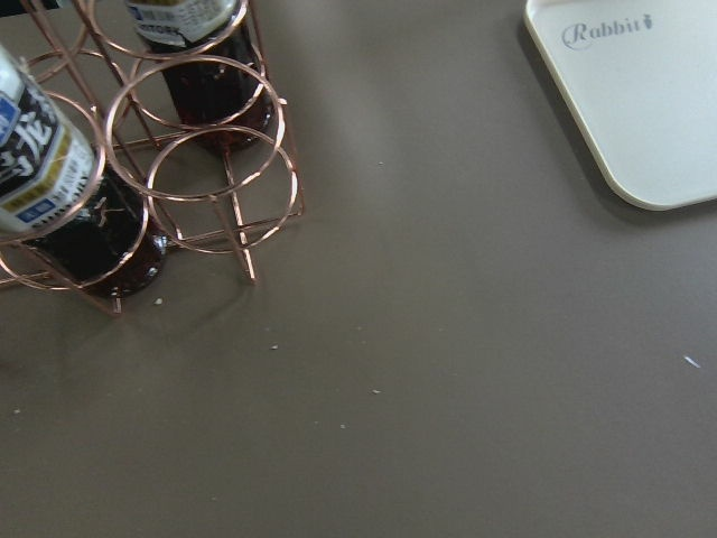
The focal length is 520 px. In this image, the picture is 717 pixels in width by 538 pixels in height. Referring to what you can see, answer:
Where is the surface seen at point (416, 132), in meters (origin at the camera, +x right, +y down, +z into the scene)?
(0.043, -0.106, 0.397)

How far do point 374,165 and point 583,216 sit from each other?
15.4 centimetres

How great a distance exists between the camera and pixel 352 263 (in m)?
0.354

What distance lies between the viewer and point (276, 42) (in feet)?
1.402

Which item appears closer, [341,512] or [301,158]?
[341,512]

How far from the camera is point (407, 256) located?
357mm

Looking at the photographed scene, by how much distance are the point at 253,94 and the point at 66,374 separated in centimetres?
21.1

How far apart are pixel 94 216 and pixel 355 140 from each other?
19.9 centimetres

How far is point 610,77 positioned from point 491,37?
10.1 centimetres

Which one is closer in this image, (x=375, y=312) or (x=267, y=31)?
(x=375, y=312)

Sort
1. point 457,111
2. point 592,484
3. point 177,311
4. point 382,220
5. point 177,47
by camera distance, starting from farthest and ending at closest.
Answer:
point 457,111, point 382,220, point 177,311, point 592,484, point 177,47

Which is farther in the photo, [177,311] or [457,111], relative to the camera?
[457,111]

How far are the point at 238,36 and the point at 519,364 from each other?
0.260 metres

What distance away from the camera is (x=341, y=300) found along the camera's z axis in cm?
34.4

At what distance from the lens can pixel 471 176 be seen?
38.3cm

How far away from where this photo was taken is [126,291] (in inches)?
13.06

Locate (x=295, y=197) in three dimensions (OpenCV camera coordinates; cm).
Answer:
(-4.5, -5.3, 37.1)

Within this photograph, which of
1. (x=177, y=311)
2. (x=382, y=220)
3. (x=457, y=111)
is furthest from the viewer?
(x=457, y=111)

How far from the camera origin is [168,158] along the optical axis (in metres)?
0.380

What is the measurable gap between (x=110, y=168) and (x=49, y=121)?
0.169 ft

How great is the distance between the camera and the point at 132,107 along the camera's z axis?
37.3 cm

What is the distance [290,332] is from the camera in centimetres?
33.5

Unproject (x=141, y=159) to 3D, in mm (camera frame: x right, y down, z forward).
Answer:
(-158, -82, 379)
